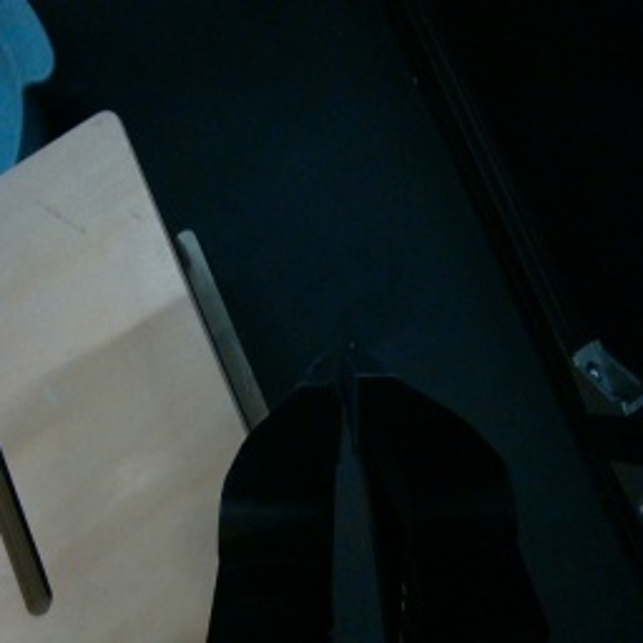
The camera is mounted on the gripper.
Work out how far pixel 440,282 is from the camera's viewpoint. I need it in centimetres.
27.0 cm
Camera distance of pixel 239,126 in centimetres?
27.6 cm
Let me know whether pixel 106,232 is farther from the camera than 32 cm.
no
